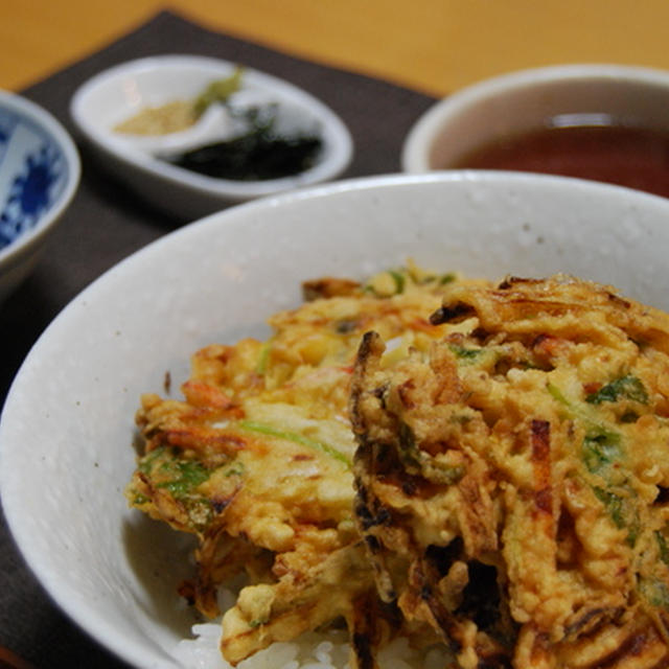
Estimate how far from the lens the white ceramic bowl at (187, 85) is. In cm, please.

Around 48.5cm.

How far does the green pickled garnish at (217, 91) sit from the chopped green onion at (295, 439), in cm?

Straight line: 22.3cm.

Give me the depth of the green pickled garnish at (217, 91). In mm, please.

476mm.

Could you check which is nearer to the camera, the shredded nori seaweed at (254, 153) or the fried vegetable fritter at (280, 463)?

The fried vegetable fritter is in front.

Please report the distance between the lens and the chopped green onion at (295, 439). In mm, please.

The chopped green onion at (295, 439) sits about 284mm away.

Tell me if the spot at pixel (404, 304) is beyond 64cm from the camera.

No

